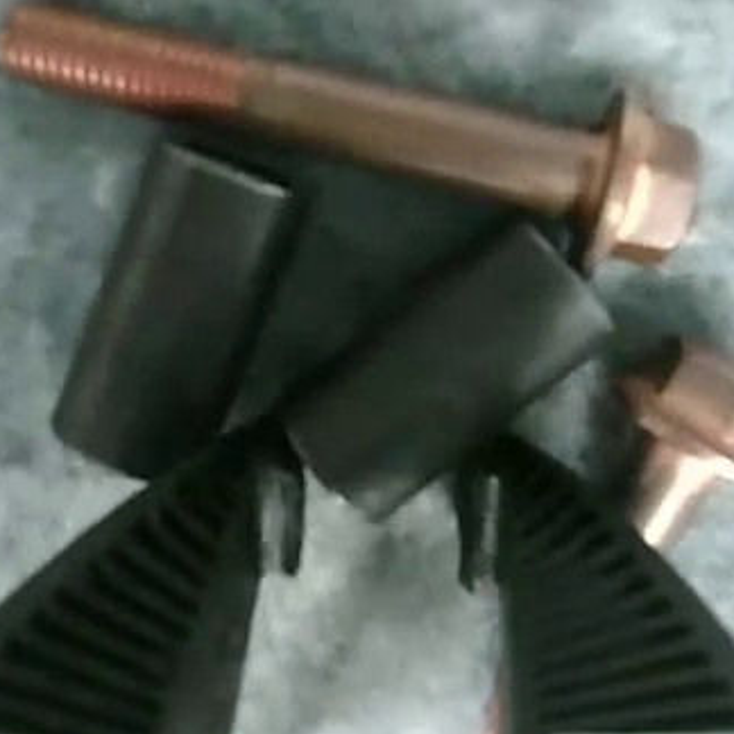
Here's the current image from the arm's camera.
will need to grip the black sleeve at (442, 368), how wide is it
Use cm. 1.8cm.
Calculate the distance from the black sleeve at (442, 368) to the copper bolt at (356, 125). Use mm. 29mm.
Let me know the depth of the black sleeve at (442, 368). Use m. 0.116m.
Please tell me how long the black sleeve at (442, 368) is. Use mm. 38mm.
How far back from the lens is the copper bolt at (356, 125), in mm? 115mm.
